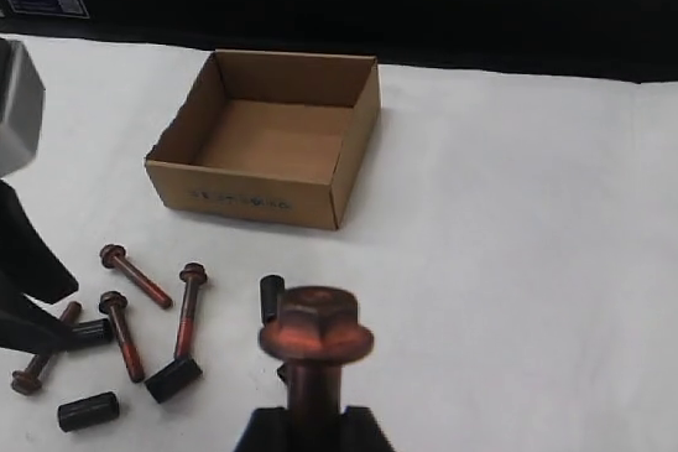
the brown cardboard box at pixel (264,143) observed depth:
20.8 inches
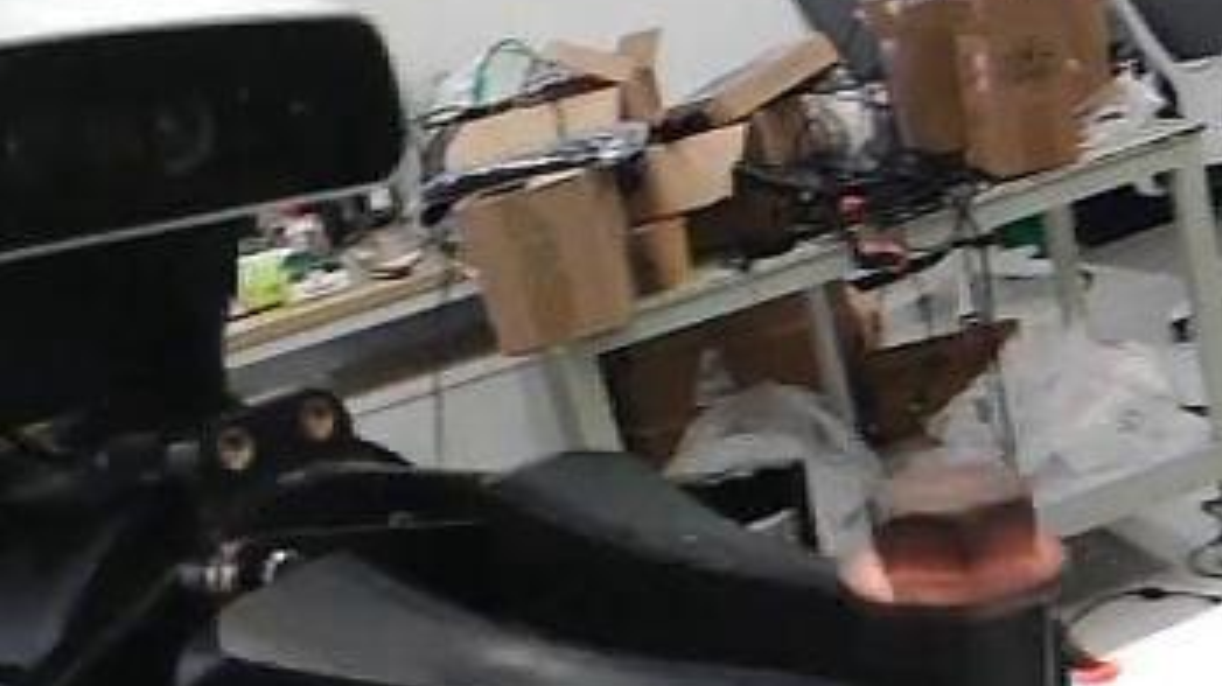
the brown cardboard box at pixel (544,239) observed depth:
83.4 inches
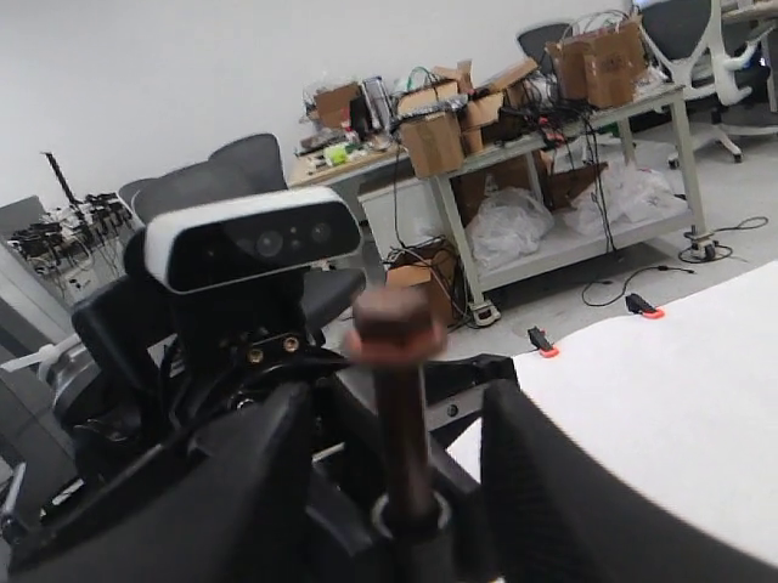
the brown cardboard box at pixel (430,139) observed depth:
81.8 inches
